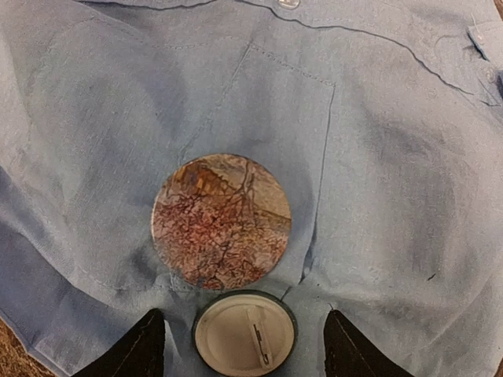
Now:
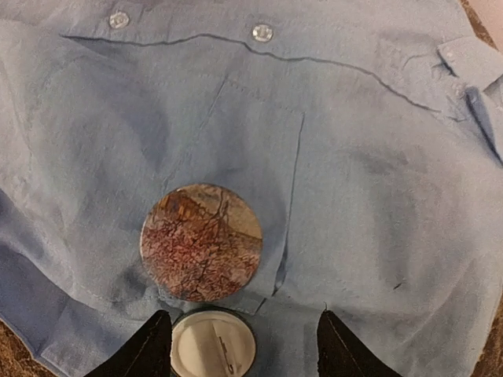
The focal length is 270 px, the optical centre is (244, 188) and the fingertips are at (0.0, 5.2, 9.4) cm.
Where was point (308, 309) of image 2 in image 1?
[337, 298]
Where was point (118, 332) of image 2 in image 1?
[122, 326]
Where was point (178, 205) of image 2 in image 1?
[196, 177]
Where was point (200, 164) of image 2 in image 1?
[222, 132]
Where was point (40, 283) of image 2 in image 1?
[39, 267]
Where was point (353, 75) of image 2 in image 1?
[387, 47]
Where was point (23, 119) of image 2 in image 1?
[24, 84]
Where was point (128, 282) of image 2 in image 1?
[136, 267]
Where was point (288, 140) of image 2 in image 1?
[318, 112]
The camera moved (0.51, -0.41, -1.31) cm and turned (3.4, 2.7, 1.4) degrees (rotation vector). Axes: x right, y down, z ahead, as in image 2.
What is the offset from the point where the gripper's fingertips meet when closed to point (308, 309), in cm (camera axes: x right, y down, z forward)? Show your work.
Match in image 1: (337, 298)
Lens distortion: too large to triangulate
Depth by eye ≈ 10.5 cm
Right of the camera ≈ 2.7 cm
Down from the camera ≈ 5.1 cm
Offset = (right, down, depth) - fingertips = (2.7, 5.1, 10.5) - (0.0, 5.2, 9.4) = (2.7, -0.1, 1.1) cm
Between the fingers? maybe
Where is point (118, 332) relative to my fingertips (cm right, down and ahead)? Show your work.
Match in image 1: (122, 326)
Lens distortion: too large to triangulate
Depth by eye ≈ 10.2 cm
Right of the camera ≈ -5.8 cm
Down from the camera ≈ 6.6 cm
Offset = (right, down, depth) - fingertips = (-5.8, 6.6, 10.2) - (0.0, 5.2, 9.4) = (-5.8, 1.4, 0.8) cm
Between the fingers? no
